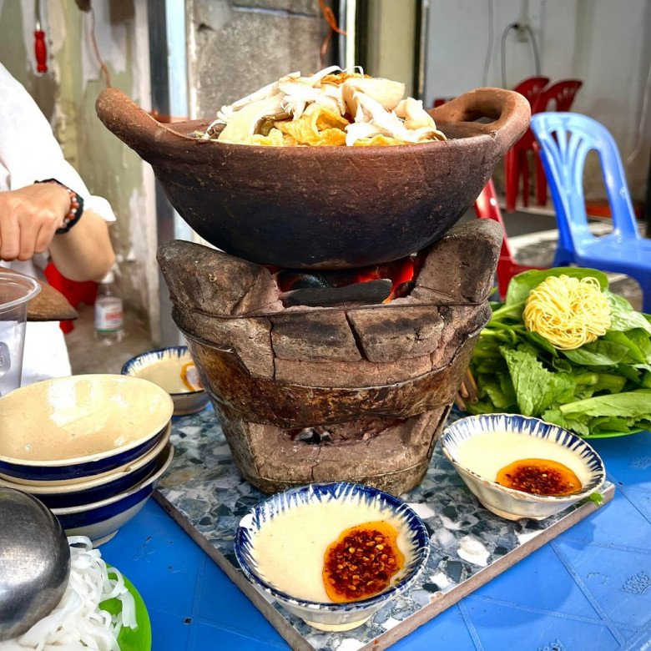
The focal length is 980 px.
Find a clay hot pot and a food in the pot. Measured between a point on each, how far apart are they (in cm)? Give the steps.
Clay hot pot: pixel (323, 182), depth ≈ 63.6 cm
Food in the pot: pixel (325, 113), depth ≈ 69.8 cm
Offset across the image ≈ 5.8 cm
Depth offset = 69.8 - 63.6 = 6.2 cm
Straight-line distance = √(offset across the image² + depth offset²) = √(5.8² + 6.2²) = 8.5 cm
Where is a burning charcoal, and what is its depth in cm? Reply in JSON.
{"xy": [340, 295], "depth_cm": 72.4}
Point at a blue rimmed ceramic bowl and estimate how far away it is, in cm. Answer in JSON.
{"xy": [311, 542], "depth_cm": 67.7}
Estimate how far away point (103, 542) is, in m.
0.72
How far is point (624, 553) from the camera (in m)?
0.73
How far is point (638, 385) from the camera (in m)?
0.89
